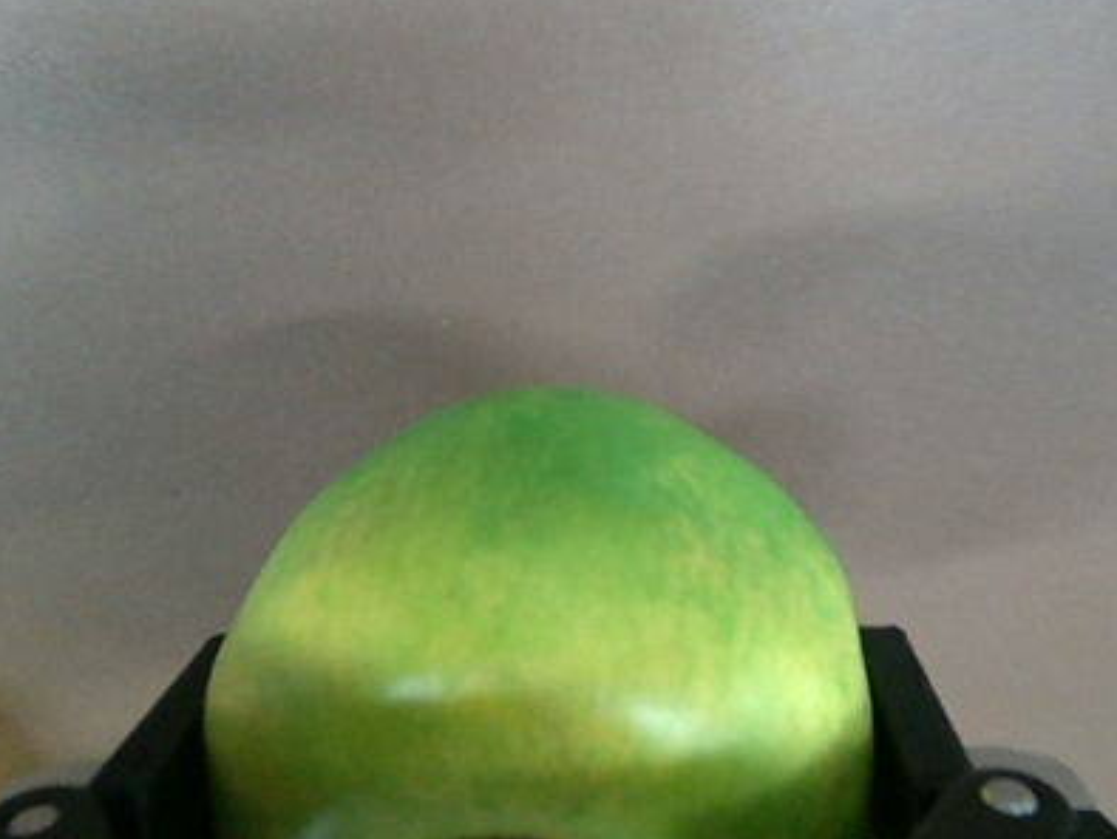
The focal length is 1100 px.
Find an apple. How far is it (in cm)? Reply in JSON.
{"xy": [540, 687], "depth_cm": 10.8}
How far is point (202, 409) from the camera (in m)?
0.229
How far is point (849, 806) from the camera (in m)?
0.120
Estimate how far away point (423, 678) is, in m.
0.108
